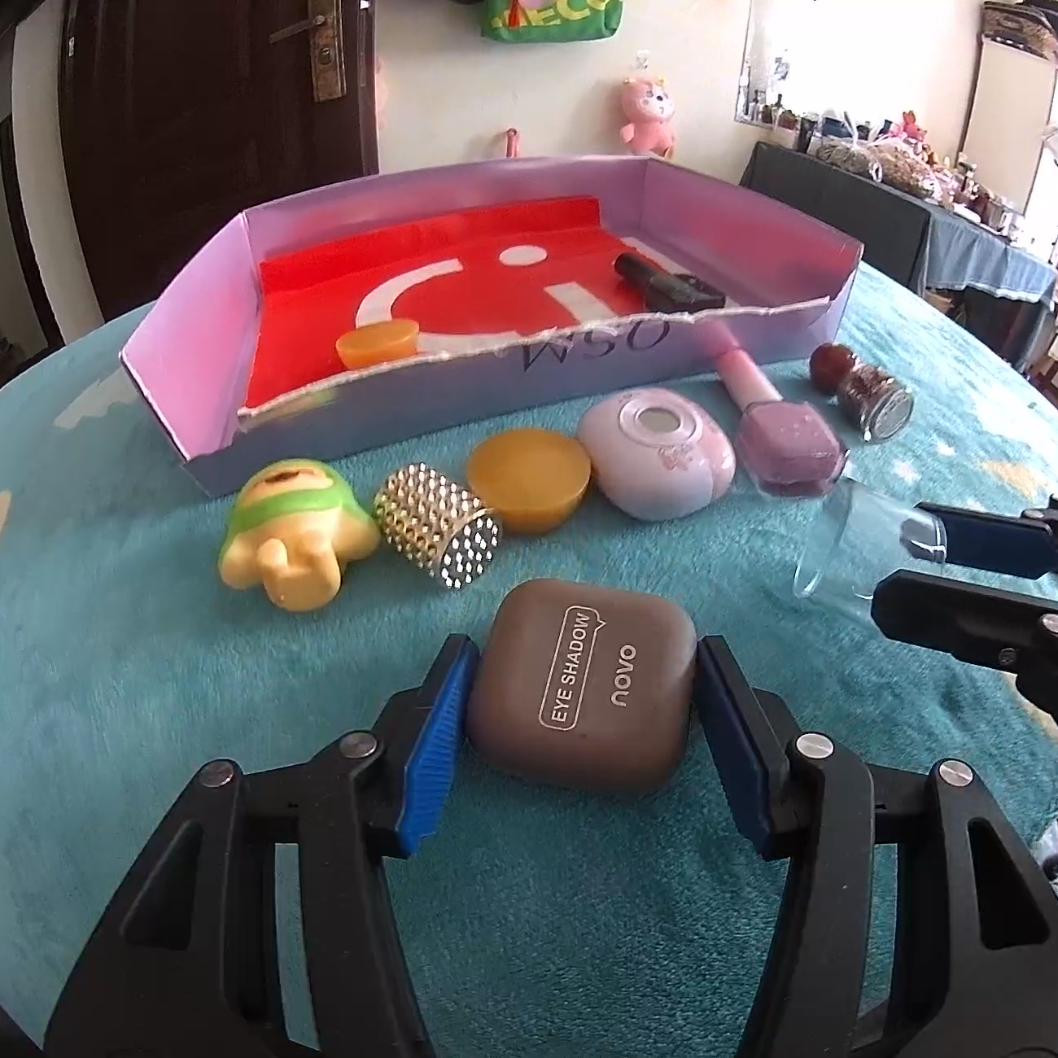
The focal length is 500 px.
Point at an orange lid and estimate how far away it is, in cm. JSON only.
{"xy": [375, 343], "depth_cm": 18.8}
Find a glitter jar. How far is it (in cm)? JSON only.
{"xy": [872, 395], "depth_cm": 18.5}
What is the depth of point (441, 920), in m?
0.079
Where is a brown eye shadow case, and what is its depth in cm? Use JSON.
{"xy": [583, 692], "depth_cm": 9.6}
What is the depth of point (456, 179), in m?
0.281
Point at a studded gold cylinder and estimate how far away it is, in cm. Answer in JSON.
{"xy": [440, 522], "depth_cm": 12.7}
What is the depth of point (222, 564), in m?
0.107
